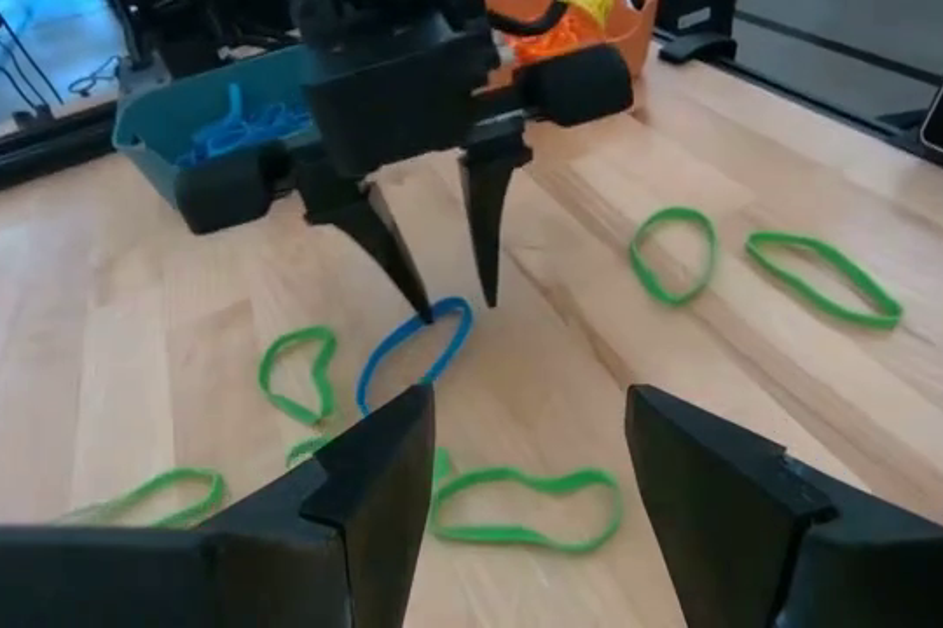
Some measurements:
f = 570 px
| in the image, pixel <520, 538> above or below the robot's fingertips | Below |
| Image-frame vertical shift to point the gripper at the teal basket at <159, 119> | Up |
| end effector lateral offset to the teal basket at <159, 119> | Left by 25.7 cm |
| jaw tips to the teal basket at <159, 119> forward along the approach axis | 35.3 cm |
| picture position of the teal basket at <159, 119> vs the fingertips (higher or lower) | Higher |
